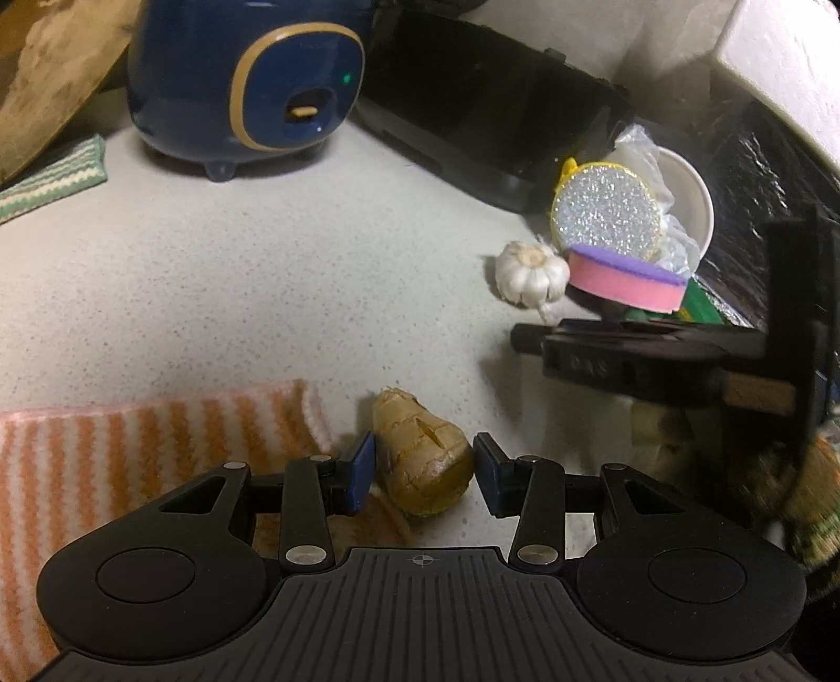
Which is true of the garlic bulb compared with the orange striped cloth near x=135, y=441: it is farther from the camera, or it is closer to the camera?
A) farther
B) closer
=> A
Which side of the pink sponge is the orange striped cloth near x=135, y=441 on in the image, left or right?
A) right
B) left
=> B
Moving the orange striped cloth near x=135, y=441 horizontally to reach the garlic bulb: right or left?
A) left
B) right
=> B
Which is it in the photo: is the orange striped cloth near x=135, y=441 up or down from the garlic bulb?
A) up
B) down
=> B
If the gripper picked up the orange striped cloth near x=135, y=441, would it bring it closer to the camera or farther from the camera to place it at the pink sponge?
A) closer
B) farther
=> B
Quick one: the garlic bulb narrower than 10 cm?
A) Yes
B) No
=> A
